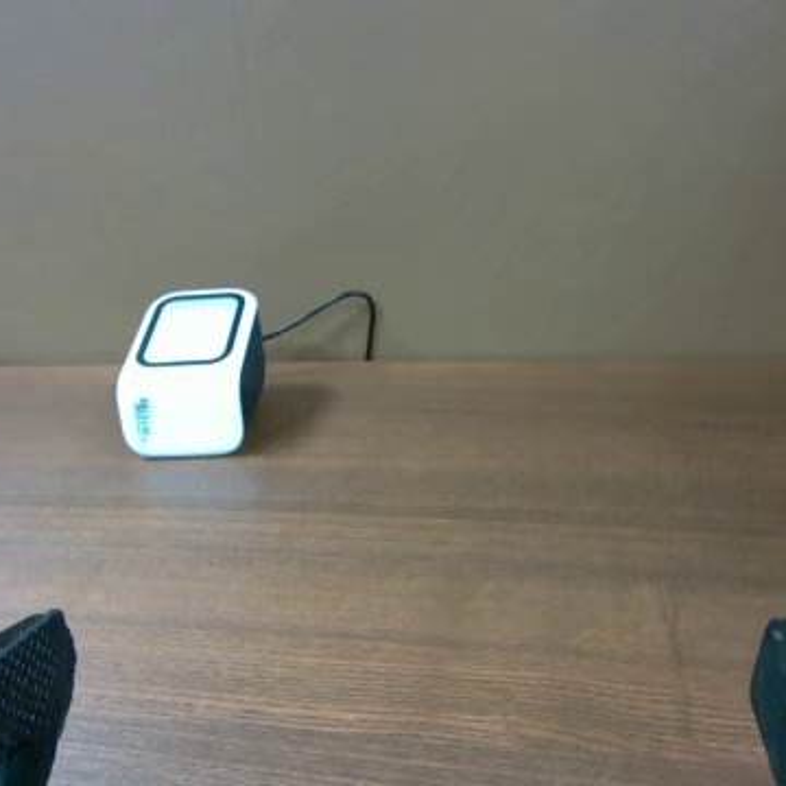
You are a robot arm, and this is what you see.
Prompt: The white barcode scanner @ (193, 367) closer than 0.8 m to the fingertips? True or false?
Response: True

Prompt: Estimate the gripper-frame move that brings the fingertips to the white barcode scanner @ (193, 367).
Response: 0.155 m to the left; 0.119 m down; 0.382 m forward

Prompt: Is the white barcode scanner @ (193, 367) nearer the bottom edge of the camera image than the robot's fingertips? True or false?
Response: False

